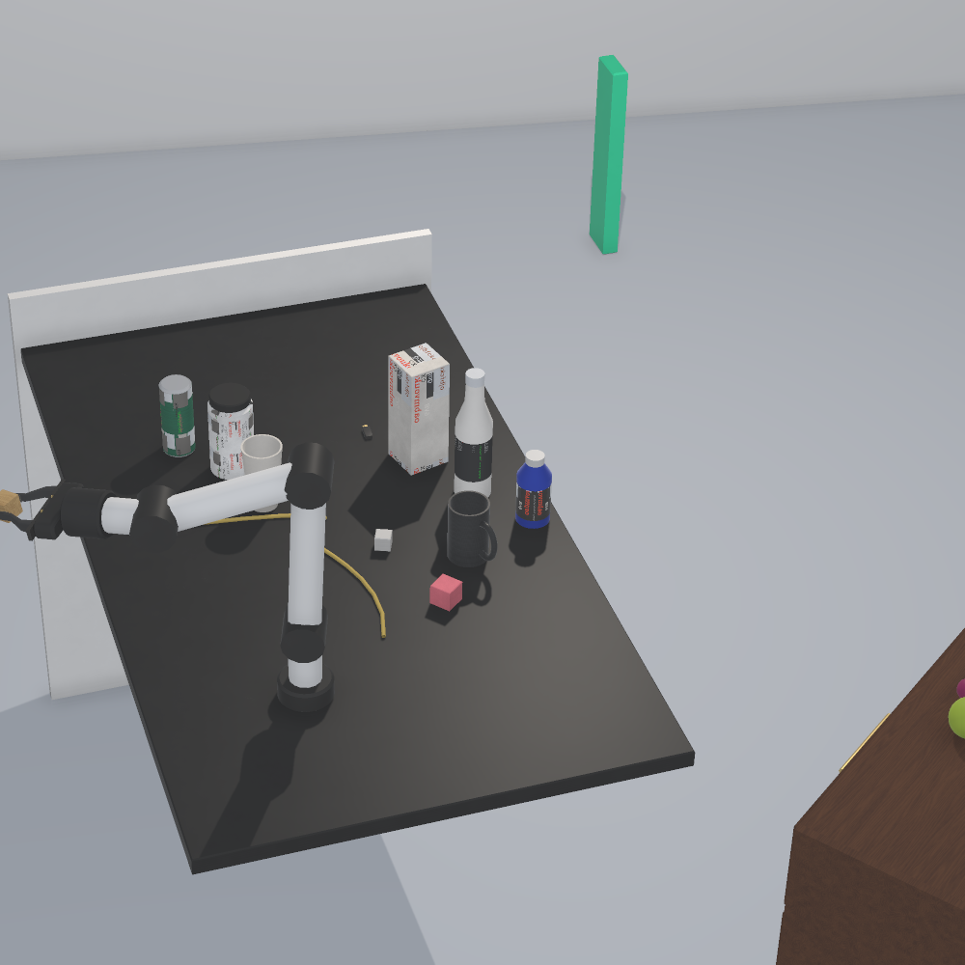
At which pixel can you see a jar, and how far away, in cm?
[229,427], 411.7 cm

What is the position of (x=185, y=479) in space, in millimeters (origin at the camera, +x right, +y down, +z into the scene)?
(-482, -5, 4189)

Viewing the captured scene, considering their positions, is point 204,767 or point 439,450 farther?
point 439,450

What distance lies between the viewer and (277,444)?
4091 millimetres

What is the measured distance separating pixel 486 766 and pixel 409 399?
71.7 centimetres

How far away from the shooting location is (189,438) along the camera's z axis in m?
4.219

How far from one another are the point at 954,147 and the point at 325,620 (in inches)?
139.90

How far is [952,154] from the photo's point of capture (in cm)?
672.9

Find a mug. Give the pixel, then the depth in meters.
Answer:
(470, 530), 3.978 meters

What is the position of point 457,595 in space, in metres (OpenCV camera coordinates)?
(-0.038, 0.173, 3.942)

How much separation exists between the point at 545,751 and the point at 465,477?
0.600 metres

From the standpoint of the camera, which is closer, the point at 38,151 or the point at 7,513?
the point at 7,513

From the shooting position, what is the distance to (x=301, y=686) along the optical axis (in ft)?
12.256

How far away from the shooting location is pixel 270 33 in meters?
6.522

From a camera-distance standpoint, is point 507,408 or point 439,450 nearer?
point 439,450

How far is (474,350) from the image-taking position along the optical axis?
5955 millimetres

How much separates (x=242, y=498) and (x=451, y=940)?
1.289 meters

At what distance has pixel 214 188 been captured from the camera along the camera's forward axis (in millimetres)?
6513

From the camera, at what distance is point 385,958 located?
4.454 m
